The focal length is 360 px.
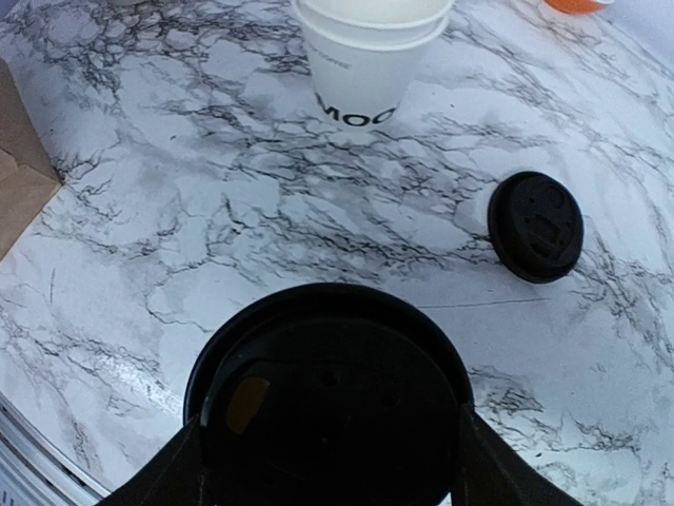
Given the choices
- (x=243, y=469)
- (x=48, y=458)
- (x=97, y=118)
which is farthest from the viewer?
(x=97, y=118)

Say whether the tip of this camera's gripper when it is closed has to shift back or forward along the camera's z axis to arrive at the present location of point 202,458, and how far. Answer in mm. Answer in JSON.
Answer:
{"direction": "back", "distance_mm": 23}

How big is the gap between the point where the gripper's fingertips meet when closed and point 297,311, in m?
0.037

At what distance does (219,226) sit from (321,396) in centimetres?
18.7

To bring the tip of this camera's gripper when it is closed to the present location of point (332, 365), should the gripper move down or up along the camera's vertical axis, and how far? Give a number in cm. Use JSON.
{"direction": "up", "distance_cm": 2.2}

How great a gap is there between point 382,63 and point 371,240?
4.72 inches

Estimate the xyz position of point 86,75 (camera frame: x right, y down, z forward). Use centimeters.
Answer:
(-24.4, -17.6, 28.2)

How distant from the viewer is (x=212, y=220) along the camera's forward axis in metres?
0.252

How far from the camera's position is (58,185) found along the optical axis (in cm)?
25.3

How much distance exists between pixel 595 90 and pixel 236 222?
15.14 inches

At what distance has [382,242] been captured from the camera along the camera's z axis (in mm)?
251

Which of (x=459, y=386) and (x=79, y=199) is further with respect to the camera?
(x=79, y=199)

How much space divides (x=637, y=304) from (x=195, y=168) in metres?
0.398

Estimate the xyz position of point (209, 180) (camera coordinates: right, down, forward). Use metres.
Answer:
(-0.089, -0.051, 0.259)

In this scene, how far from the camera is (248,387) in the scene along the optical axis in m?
0.090

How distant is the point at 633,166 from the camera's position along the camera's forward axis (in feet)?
0.895

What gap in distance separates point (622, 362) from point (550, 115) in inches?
9.13

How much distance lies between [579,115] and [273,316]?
1.155 ft

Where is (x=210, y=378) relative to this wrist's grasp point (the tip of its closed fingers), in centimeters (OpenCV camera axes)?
(-3.5, -1.5, 0.2)

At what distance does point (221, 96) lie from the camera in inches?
10.81

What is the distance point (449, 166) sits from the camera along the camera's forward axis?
0.868 feet

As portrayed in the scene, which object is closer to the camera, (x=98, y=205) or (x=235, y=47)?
(x=98, y=205)

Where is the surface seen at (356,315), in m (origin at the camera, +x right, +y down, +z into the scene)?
(0.008, 0.018, 0.098)

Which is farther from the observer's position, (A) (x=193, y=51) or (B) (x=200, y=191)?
(A) (x=193, y=51)

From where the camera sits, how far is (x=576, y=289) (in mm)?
246

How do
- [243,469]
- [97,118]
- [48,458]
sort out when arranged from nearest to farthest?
[243,469]
[48,458]
[97,118]

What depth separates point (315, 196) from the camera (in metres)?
0.257
